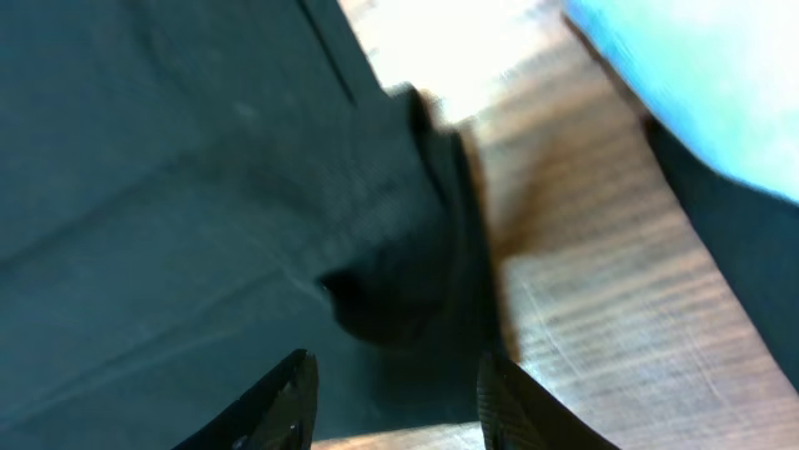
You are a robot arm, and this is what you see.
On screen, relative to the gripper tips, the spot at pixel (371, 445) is lower.
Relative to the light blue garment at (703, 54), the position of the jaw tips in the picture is lower.
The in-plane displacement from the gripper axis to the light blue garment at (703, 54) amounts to 6.7 centimeters to the right and 6.8 centimeters up.
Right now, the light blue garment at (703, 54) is 9.8 centimeters from the gripper tips.
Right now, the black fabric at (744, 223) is 9.3 centimeters from the gripper tips.
